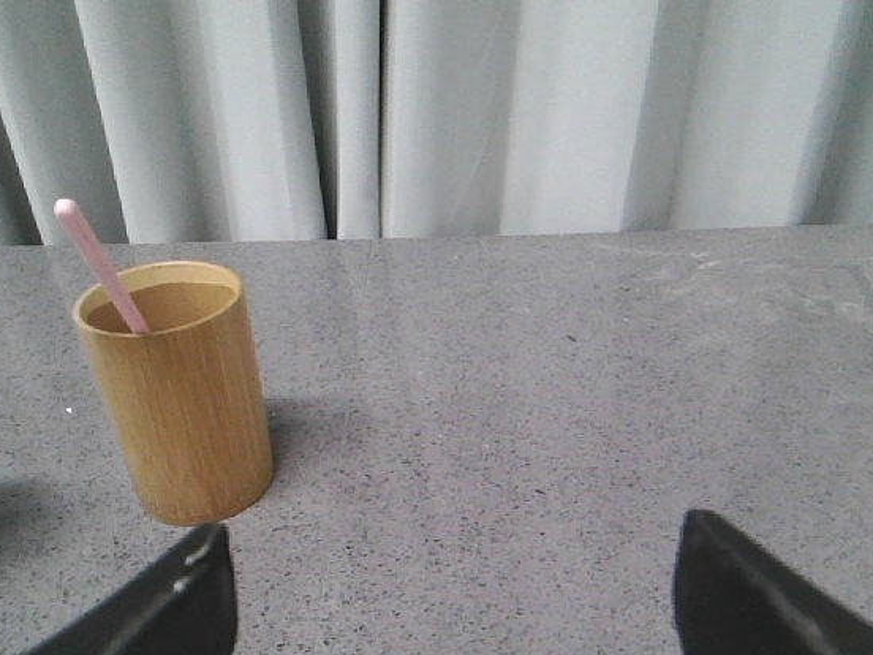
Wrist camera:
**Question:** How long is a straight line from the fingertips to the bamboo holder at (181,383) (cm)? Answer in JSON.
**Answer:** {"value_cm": 30.7}

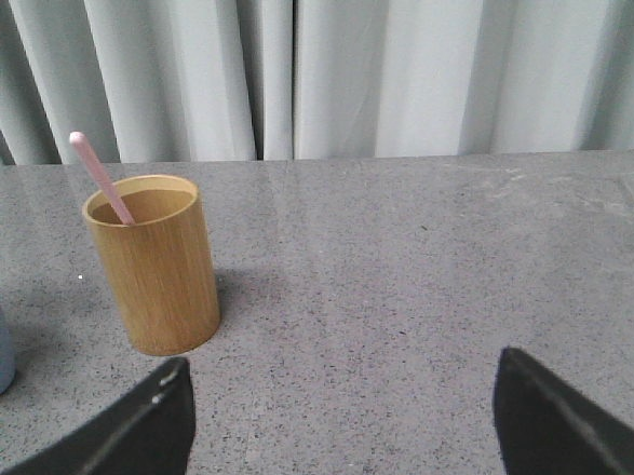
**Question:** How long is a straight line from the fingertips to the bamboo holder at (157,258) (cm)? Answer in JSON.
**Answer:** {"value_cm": 30.4}

